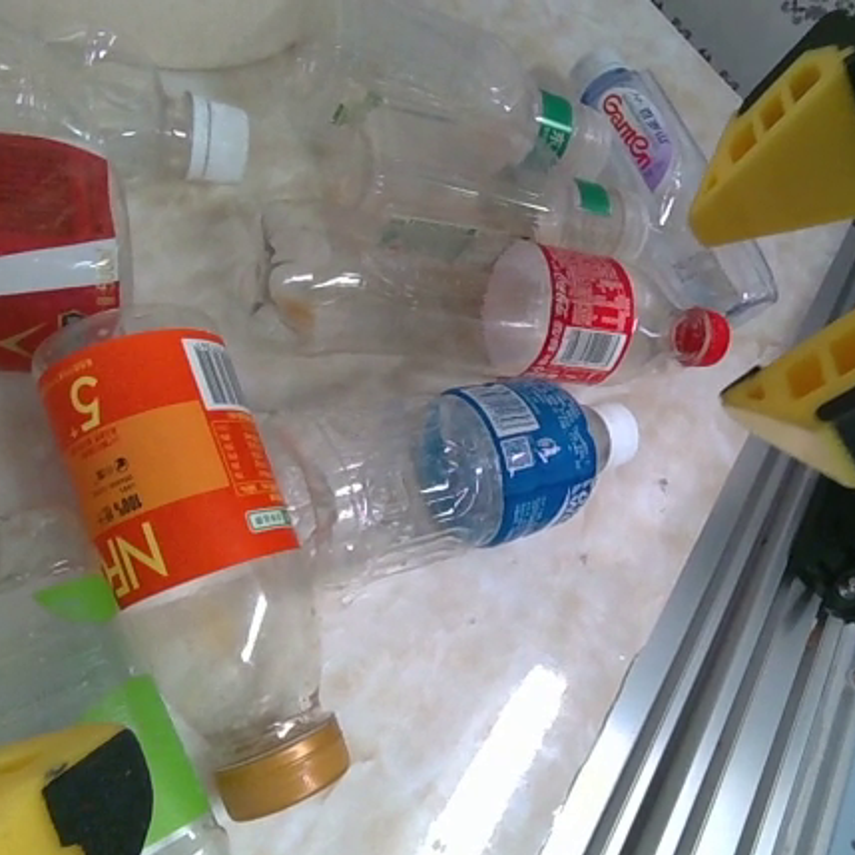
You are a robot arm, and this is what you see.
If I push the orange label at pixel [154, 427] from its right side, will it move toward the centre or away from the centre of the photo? Away from the centre
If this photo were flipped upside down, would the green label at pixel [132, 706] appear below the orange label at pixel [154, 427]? No
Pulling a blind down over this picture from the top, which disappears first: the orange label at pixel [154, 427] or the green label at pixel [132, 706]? The orange label
